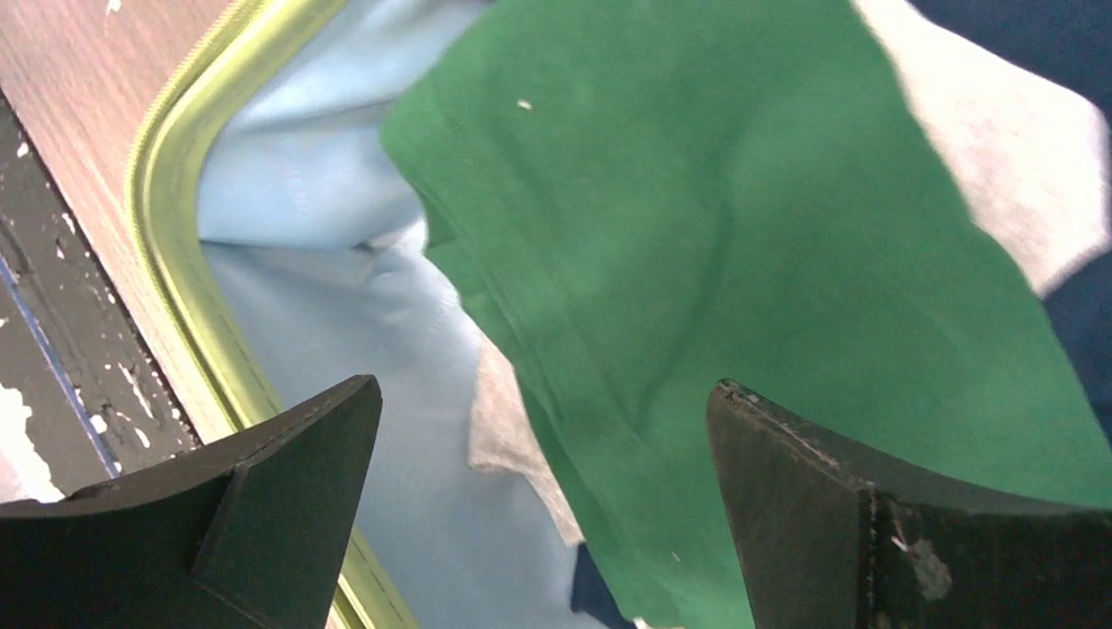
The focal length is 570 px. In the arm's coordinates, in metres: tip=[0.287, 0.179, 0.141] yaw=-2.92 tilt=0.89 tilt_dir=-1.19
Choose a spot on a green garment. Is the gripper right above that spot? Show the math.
Green garment: at (700, 226)
Spot straight below the gripper: (568, 372)
Offset right in the picture ≈ 0.045 m
Offset up in the picture ≈ 0.049 m
Picture right, in the arm's axes = (cos(yaw), sin(yaw)) = (cos(-2.92), sin(-2.92)) = (-0.976, -0.220)
Picture up, in the arm's axes = (-sin(yaw), cos(yaw)) = (0.220, -0.976)
Move = offset right * picture right + offset up * picture up = 0.045 * (-0.976, -0.220) + 0.049 * (0.220, -0.976) = (-0.033, -0.058) m
New position = tip + move = (0.287, 0.179) + (-0.033, -0.058) = (0.254, 0.121) m
Length of the move = sqrt((-0.033)^2 + (-0.058)^2) = 0.067 m
Lined up (within 0.02 m)? 0.067 >= 0.02, so no
